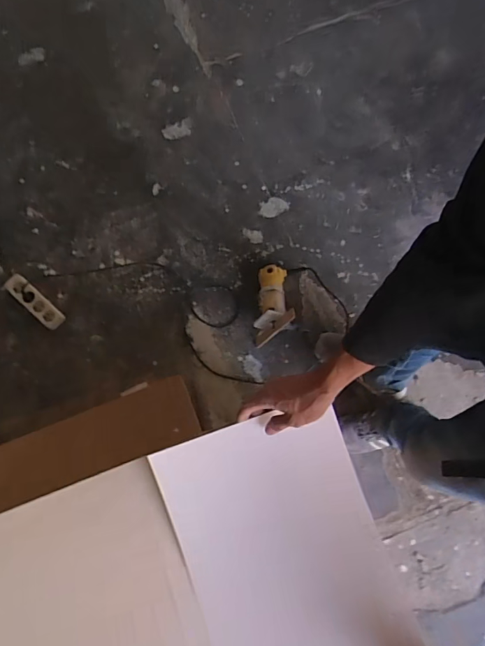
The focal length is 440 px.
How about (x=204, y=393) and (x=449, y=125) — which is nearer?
(x=204, y=393)

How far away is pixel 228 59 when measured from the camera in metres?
1.52

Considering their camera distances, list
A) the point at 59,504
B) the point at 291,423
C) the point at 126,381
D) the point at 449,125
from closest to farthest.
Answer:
the point at 291,423 → the point at 59,504 → the point at 126,381 → the point at 449,125

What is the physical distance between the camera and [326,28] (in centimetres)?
153.3

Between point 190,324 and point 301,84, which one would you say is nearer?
point 190,324

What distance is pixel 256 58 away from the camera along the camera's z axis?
4.993ft

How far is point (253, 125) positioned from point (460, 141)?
673 mm

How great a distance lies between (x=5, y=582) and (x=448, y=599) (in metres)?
1.08

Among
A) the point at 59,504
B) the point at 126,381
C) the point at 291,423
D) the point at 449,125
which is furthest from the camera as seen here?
the point at 449,125

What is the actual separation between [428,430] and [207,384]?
0.64m

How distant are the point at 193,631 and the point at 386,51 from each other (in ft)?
5.53

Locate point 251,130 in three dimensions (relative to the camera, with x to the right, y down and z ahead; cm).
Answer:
(2.9, -63.3, 145.8)

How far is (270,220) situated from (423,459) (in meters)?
0.87

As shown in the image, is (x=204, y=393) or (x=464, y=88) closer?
(x=204, y=393)

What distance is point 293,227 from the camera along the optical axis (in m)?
1.39

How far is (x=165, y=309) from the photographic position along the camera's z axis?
4.378 ft

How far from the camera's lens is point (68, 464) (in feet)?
3.70

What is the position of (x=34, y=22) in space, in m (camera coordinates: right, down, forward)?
(-0.702, -1.016, 1.498)

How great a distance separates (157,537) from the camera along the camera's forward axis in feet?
2.21

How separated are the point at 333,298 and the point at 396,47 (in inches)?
35.27

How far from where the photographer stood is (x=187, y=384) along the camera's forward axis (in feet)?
4.17

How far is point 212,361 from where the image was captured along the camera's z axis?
4.296 ft

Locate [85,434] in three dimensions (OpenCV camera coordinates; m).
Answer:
(-0.415, 0.297, 1.174)
